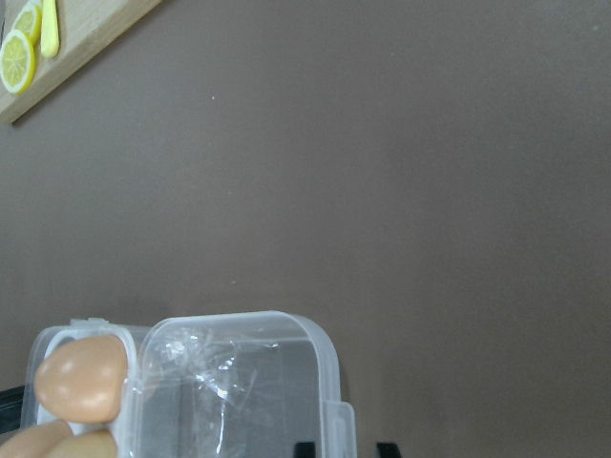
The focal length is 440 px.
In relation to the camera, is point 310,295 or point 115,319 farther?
point 115,319

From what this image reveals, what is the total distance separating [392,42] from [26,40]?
358mm

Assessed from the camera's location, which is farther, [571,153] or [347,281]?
[347,281]

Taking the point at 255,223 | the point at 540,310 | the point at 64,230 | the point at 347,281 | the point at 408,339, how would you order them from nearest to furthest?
the point at 540,310 → the point at 408,339 → the point at 347,281 → the point at 255,223 → the point at 64,230

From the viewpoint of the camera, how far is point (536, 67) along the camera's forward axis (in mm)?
166

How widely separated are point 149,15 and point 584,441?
366 mm

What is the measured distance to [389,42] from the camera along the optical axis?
20.6cm

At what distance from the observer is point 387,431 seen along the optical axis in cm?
17.3

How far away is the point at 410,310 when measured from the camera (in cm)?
17.7

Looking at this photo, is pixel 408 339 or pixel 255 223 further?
pixel 255 223

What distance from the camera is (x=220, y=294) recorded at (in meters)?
0.24

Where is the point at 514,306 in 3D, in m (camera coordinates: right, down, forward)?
(0.073, 0.028, 0.155)

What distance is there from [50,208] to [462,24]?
1.133 feet

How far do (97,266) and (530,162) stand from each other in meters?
0.28

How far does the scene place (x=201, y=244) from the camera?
25.5 cm

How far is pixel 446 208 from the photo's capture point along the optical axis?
176 millimetres

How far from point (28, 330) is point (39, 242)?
7.2 cm

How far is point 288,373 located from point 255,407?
0.03m

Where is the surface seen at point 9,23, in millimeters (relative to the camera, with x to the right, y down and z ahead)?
(-315, -217, 465)

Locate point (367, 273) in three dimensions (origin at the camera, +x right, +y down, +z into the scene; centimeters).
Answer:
(2.6, 2.0, 19.1)

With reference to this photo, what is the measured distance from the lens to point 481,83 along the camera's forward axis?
17.7 cm

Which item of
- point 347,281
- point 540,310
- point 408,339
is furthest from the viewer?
point 347,281

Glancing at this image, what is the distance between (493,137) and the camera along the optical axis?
17.1 cm
